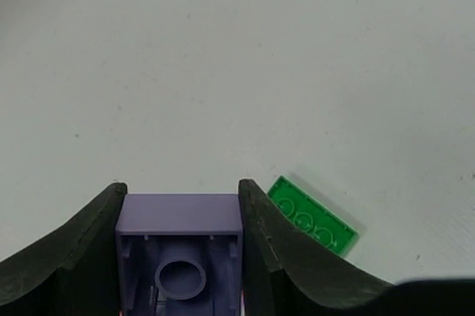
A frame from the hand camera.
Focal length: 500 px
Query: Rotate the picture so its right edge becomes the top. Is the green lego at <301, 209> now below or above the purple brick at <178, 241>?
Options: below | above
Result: above
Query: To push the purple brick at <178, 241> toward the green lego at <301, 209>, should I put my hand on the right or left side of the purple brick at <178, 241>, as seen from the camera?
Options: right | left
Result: left
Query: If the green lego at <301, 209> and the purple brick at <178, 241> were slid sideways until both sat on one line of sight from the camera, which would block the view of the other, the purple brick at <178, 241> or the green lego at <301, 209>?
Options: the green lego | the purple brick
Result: the purple brick
